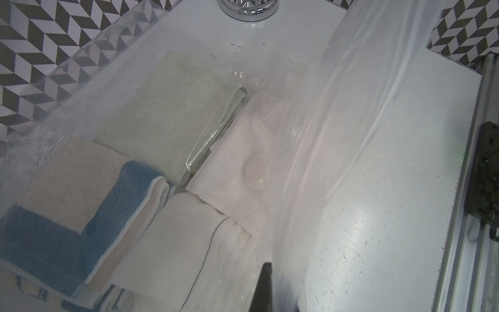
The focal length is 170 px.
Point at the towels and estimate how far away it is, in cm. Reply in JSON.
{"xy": [167, 114], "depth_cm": 31.6}
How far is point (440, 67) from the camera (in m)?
0.38
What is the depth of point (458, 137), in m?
0.33
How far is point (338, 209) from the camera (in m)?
0.28
